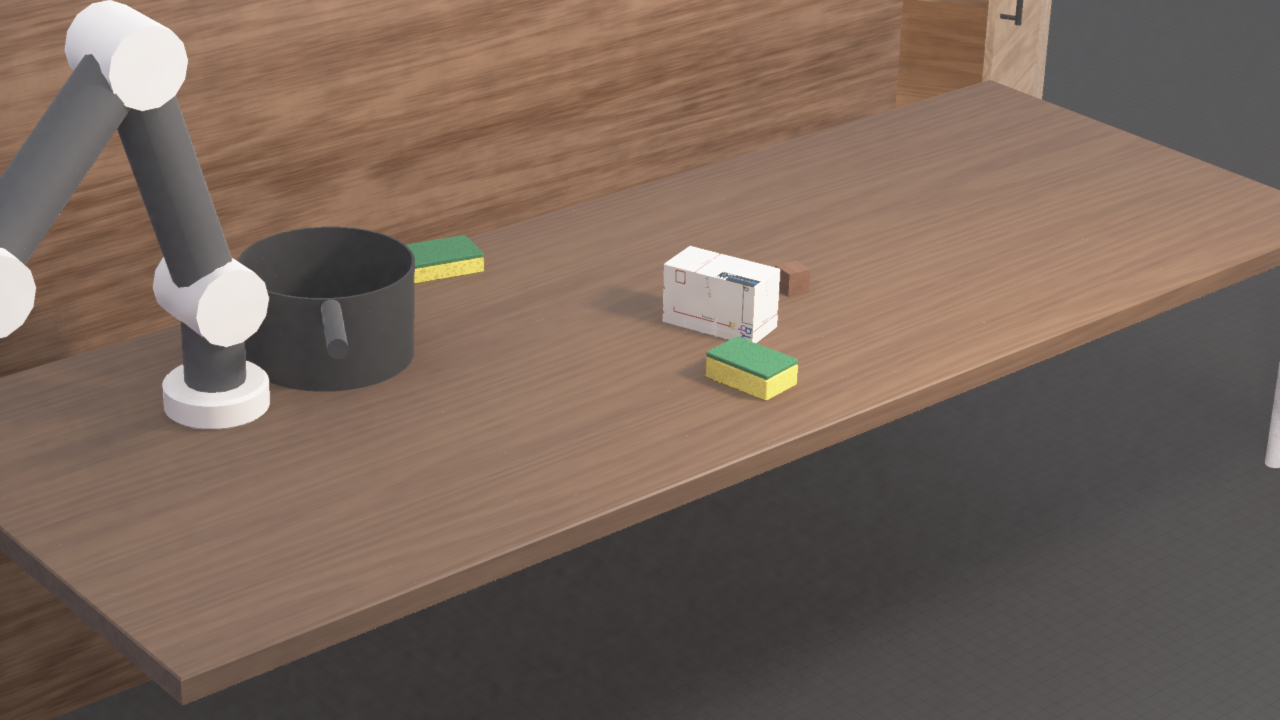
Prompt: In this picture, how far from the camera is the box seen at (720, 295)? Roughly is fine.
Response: 299 cm

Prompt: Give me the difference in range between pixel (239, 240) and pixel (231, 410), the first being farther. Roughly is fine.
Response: 51 cm

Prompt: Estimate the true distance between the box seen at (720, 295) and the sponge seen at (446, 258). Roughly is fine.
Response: 36 cm

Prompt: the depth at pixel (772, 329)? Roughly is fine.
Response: 304 cm

